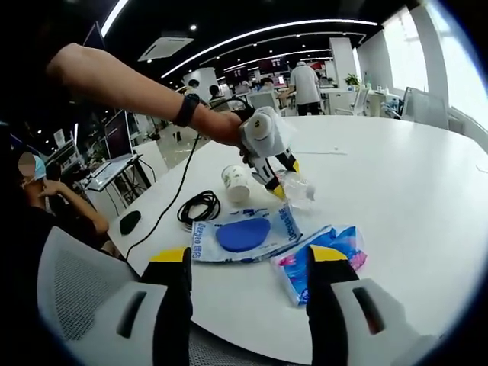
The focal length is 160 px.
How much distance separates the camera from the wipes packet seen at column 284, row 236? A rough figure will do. roughly 27 cm
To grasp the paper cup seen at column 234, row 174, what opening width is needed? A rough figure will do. roughly 5 cm
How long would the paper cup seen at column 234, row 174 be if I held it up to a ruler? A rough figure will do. roughly 9 cm
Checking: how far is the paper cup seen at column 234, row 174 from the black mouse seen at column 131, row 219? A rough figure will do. roughly 37 cm
